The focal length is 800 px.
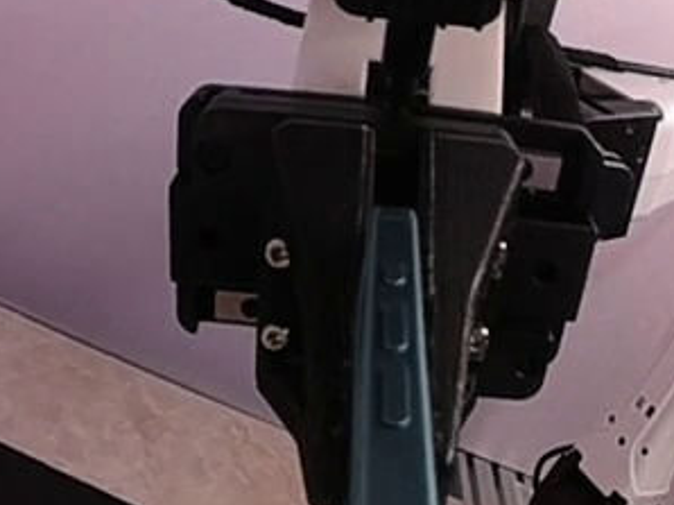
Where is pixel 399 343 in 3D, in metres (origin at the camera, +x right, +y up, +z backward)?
(0.008, -0.012, -0.104)

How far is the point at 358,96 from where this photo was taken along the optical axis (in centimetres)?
18.9

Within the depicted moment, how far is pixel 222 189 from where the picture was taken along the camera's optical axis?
17.9 cm

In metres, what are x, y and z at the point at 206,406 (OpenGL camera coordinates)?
(-0.112, -0.130, -0.670)

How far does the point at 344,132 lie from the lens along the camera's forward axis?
0.165m

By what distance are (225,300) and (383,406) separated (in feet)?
0.321

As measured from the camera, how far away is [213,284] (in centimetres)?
19.0

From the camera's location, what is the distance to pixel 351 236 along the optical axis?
0.144 m

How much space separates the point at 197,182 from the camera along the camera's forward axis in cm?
18.0

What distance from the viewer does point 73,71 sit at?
2.213ft

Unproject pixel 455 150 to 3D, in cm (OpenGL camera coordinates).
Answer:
(2.4, 2.1, -16.1)

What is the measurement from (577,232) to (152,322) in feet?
2.027

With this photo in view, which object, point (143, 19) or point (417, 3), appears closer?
point (417, 3)

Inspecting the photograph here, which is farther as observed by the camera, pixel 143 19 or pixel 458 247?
pixel 143 19

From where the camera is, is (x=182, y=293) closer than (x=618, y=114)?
Yes

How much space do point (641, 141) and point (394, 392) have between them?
0.240 metres

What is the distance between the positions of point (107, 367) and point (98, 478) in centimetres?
14.0

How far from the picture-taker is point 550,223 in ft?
0.616

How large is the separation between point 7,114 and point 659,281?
2.063 ft

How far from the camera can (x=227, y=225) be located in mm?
183

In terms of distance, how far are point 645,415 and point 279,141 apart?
1.460ft

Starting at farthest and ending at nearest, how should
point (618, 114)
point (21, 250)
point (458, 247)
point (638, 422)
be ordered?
point (21, 250) > point (638, 422) > point (618, 114) > point (458, 247)

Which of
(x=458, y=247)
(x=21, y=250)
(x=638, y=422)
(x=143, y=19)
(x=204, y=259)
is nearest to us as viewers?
(x=458, y=247)
